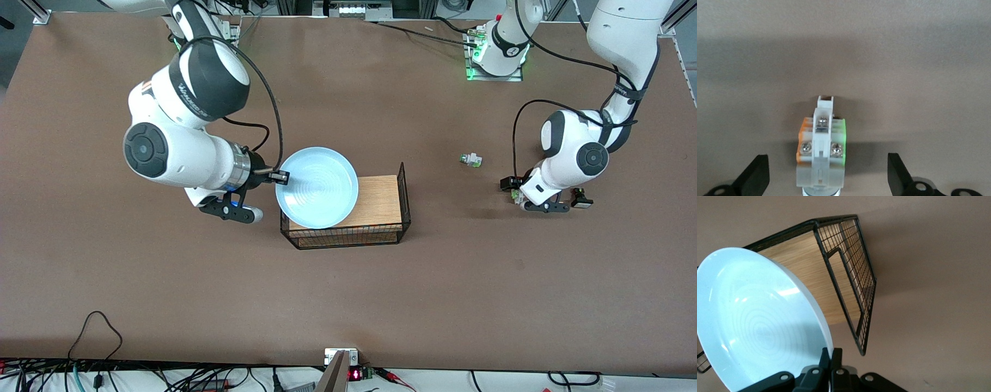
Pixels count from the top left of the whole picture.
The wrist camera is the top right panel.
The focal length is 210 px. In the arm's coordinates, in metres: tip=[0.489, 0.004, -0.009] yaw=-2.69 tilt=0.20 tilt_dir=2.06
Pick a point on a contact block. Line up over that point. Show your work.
Contact block: at (822, 153)
Where the gripper would land: (829, 159)
Offset right in the picture ≈ -0.001 m
Offset up in the picture ≈ 0.030 m
Picture right, in the arm's axes = (cos(yaw), sin(yaw)) = (cos(-2.69), sin(-2.69)) = (-0.900, -0.436)
Picture up, in the arm's axes = (-sin(yaw), cos(yaw)) = (0.436, -0.900)
Move = offset right * picture right + offset up * picture up = -0.001 * (-0.900, -0.436) + 0.030 * (0.436, -0.900) = (0.014, -0.027) m
Target = tip + move = (0.489, 0.004) + (0.014, -0.027) = (0.503, -0.023) m
Distance to move = sqrt(0.014^2 + (-0.027)^2) = 0.030 m
Lined up before the move (within 0.02 m)? 0.030 >= 0.02, so no
